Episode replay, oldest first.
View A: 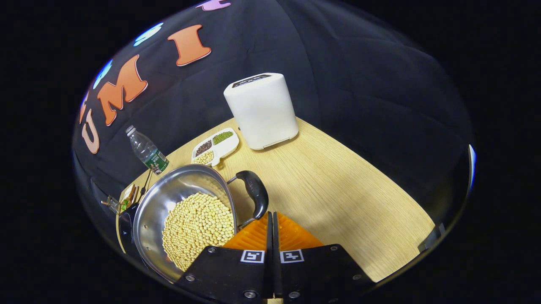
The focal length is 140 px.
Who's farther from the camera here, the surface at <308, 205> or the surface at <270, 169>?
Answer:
The surface at <270, 169>, it's more distant.
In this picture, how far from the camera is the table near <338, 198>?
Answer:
I'd say 17 centimeters.
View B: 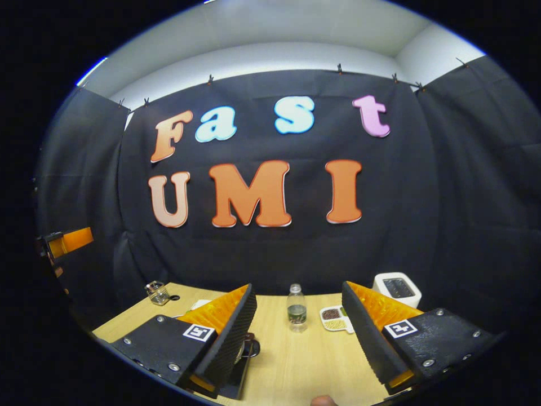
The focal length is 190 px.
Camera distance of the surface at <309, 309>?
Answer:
The surface at <309, 309> sits about 56 centimeters away.
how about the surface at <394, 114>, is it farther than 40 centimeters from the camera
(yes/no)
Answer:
yes
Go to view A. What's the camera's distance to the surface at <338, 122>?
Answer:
I'd say 65 centimeters.
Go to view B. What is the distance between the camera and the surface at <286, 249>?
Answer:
The camera is 75 centimeters from the surface at <286, 249>.
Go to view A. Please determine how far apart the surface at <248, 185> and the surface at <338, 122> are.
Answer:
Somewhere around 69 centimeters.
